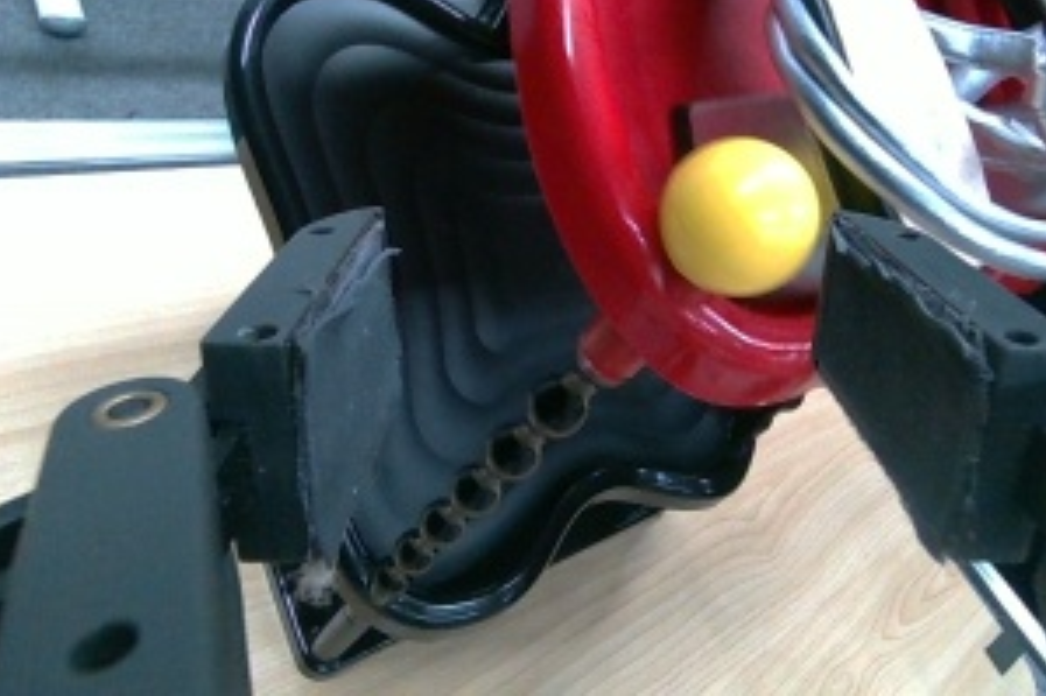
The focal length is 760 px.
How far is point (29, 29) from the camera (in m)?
1.31
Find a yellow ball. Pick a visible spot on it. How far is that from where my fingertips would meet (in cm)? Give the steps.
Where the fingertips would meet: pixel (624, 327), depth: about 11.4 cm
Yellow ball: pixel (736, 215), depth: about 14.4 cm
Ahead = object depth - fingertip depth = 14.4 - 11.4 = 3.0 cm
Right of the fingertips: about 2.4 cm
Down from the fingertips: about -1.9 cm
Straight-line distance = sqrt(ahead^2 + right^2 + down^2) = sqrt(3.0^2 + 2.4^2 + (-1.9)^2) = 4.3 cm
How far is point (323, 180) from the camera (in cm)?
32.8
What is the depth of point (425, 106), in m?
0.37
